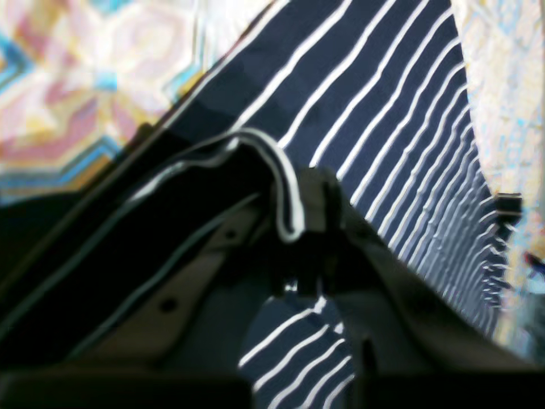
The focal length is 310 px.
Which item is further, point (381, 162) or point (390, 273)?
point (381, 162)

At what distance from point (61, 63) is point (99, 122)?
0.020m

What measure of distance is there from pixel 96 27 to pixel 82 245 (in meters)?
0.075

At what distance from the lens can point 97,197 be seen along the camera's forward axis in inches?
4.81

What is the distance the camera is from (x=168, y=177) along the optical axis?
128mm

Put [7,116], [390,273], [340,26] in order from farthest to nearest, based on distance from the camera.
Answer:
[340,26], [7,116], [390,273]

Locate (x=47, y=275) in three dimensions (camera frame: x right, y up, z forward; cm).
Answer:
(-7.6, -2.4, 11.3)

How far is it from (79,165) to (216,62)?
0.069 m

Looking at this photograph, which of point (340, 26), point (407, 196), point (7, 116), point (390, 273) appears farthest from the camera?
point (407, 196)

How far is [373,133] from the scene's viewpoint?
0.739 ft

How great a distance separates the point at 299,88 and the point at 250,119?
0.123 feet

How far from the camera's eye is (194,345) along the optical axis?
60mm

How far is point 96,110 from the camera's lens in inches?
4.56

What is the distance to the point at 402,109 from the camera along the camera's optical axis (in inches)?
9.53

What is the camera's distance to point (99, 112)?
11.6 cm

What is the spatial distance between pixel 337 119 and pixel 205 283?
0.515 ft

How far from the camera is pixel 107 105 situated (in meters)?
0.117

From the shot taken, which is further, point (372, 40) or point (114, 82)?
point (372, 40)

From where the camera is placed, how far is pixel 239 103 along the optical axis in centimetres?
15.1

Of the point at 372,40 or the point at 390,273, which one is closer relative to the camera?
the point at 390,273

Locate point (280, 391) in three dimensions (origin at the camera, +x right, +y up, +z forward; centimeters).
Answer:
(0.6, -12.7, 20.9)

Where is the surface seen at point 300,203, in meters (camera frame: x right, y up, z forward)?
(0.009, 0.000, 0.095)

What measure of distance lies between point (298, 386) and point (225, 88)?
0.202 metres
